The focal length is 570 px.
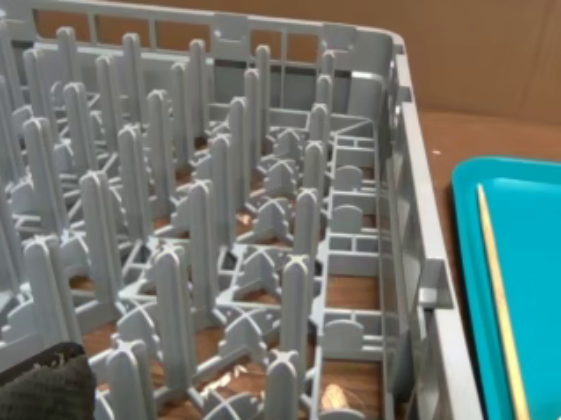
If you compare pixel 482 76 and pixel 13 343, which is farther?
pixel 482 76

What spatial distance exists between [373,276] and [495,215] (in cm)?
12.6

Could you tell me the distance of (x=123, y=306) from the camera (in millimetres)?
327

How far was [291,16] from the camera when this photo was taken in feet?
1.867

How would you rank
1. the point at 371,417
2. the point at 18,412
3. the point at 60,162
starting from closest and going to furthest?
the point at 18,412 < the point at 371,417 < the point at 60,162

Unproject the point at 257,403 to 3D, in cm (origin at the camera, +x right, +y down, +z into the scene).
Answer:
(-0.9, 8.5, 26.1)

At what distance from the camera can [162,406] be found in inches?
11.24

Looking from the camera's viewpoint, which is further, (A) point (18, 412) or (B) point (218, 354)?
(B) point (218, 354)

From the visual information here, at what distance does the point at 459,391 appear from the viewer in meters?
0.173

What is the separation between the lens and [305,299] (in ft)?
0.775

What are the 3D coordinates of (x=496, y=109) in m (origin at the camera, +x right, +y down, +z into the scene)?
(0.232, -0.107, 0.582)

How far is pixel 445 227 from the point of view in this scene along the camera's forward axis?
41.0 cm

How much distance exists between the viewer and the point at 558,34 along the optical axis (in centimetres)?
52.6

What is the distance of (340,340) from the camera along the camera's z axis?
29.8cm

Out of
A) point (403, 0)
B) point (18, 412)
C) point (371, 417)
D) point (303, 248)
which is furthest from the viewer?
point (403, 0)

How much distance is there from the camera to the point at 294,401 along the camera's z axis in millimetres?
195

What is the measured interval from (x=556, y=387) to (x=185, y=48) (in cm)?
40.6

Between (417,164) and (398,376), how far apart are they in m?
0.106

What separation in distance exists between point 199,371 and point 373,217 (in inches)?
6.97

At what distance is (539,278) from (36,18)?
18.24 inches

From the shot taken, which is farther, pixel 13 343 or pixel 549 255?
pixel 549 255

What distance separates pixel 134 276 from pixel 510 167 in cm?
31.1

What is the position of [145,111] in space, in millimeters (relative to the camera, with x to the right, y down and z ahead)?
(-108, -81, 484)
